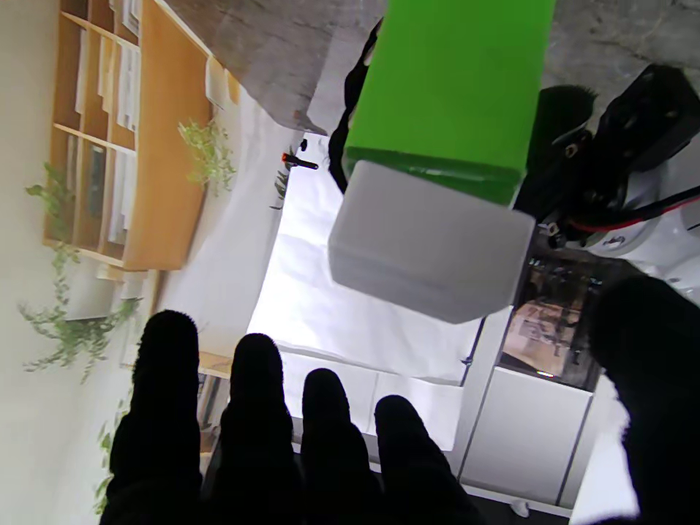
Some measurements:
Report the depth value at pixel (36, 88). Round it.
Estimated at 36 cm.
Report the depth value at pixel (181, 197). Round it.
Estimated at 58 cm.
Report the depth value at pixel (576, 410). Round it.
Estimated at 417 cm.
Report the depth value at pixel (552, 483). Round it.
Estimated at 402 cm.
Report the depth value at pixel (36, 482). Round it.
Estimated at 41 cm.
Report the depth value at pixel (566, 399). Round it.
Estimated at 418 cm.
